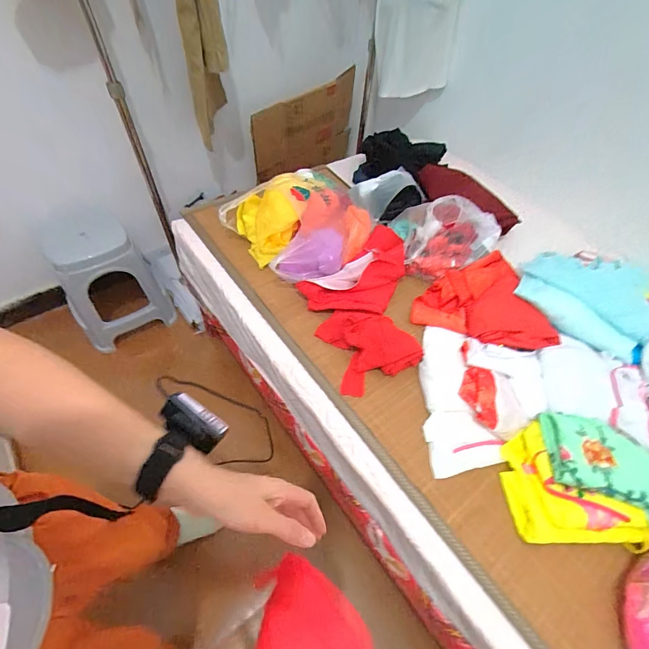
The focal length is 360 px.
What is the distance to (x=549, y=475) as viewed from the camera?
0.690 metres

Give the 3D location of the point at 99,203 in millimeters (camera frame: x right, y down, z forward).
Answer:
(-922, -495, 1506)

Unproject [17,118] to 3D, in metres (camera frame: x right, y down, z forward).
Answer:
(-1.045, -0.699, 1.266)

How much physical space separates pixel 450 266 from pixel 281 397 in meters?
0.606

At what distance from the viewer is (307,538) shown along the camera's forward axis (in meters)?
0.336

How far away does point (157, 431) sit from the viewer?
33.0 cm

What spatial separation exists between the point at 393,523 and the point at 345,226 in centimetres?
74.9

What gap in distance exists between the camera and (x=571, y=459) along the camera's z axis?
659mm

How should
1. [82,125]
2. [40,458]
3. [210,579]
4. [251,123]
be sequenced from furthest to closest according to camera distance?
[251,123] → [82,125] → [210,579] → [40,458]

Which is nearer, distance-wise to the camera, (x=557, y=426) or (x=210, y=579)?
(x=557, y=426)

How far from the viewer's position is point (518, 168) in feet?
6.379

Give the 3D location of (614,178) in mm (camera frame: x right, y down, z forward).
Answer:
(1413, -706, 1748)

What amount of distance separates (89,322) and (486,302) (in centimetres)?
140.3

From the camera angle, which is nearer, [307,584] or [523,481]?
[307,584]

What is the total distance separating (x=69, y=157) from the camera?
1395 mm

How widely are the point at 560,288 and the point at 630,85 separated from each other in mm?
1177

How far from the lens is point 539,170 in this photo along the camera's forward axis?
6.236 feet

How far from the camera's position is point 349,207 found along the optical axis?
3.326 ft

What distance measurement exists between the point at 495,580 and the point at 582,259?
0.934 m

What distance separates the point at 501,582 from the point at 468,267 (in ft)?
2.408

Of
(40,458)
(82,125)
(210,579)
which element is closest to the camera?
(40,458)

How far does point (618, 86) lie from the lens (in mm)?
1490

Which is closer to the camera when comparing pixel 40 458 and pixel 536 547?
pixel 40 458
